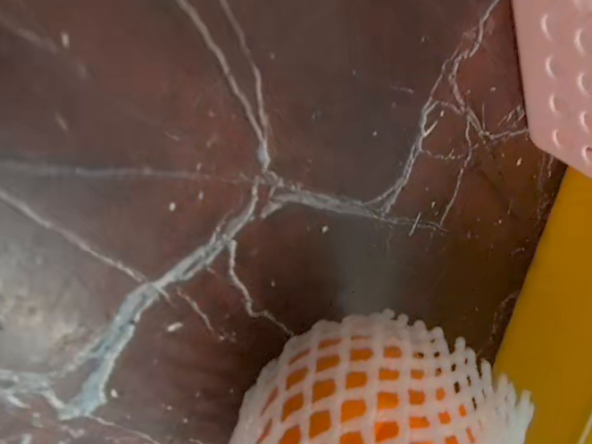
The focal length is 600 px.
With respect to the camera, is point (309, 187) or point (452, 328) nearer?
point (309, 187)

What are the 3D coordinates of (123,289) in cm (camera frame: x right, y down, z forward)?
(-4.3, 1.8, 17.6)

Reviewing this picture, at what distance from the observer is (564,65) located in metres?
0.190

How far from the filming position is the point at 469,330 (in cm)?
27.9

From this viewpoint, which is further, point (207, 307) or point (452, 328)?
point (452, 328)

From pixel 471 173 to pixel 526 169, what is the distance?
3.6cm

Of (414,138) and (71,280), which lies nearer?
(71,280)

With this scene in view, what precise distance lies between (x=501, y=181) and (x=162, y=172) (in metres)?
0.143

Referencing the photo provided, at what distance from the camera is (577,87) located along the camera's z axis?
0.190 metres

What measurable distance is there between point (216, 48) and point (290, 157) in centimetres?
3.7

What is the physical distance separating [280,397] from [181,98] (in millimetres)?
88

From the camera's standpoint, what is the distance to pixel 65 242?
0.536 ft

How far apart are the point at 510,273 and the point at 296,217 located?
0.134 m

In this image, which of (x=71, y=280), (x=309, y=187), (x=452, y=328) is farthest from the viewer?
(x=452, y=328)

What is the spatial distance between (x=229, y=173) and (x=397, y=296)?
0.093 m

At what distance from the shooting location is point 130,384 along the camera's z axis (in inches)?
7.47

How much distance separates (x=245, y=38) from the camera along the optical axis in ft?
0.537

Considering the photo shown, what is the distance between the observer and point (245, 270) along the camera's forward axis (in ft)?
0.636

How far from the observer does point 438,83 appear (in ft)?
0.667

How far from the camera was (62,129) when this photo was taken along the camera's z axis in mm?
152

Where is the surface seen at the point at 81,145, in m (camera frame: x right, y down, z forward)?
(-0.046, -0.016, 0.155)

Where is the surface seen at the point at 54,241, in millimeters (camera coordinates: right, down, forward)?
(-54, 5, 161)

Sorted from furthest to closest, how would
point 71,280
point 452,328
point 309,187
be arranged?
point 452,328 > point 309,187 > point 71,280
